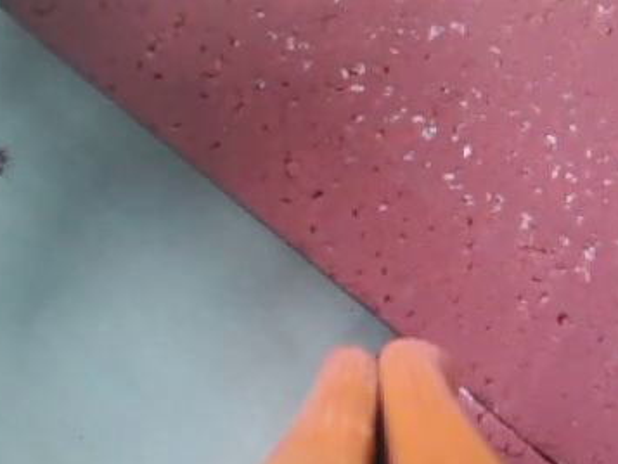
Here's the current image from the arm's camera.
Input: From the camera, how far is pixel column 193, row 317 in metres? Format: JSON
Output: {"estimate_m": 0.224}
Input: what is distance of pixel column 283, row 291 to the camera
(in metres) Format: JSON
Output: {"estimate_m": 0.224}
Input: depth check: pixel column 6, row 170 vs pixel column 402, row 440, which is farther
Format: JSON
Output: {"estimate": "pixel column 6, row 170"}
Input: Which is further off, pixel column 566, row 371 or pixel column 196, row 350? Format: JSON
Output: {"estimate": "pixel column 196, row 350"}
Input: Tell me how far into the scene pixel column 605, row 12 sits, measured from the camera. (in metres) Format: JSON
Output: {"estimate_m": 0.180}
